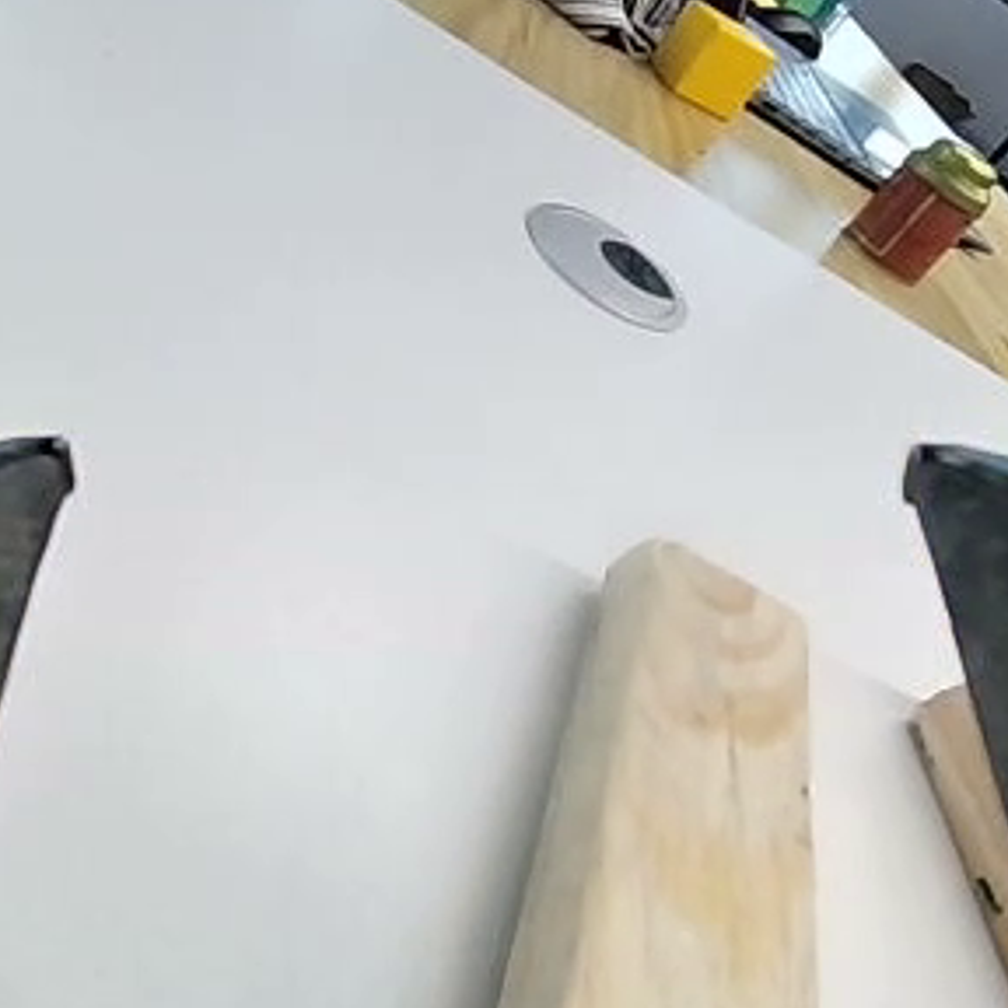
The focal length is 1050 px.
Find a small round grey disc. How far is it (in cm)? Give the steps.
Pixel: (582, 250)
Endpoints: (530, 210), (681, 323)
Apparent size = sqrt((681 - 530)^2 + (323 - 210)^2) = 189 px
True size ≈ 5.7 cm
Distance from the camera = focal length * true size / apparent size = 1050 * 5.7 / 189 = 31.7 cm
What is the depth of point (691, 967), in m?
0.124
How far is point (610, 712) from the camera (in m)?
0.152
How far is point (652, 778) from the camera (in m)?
0.142
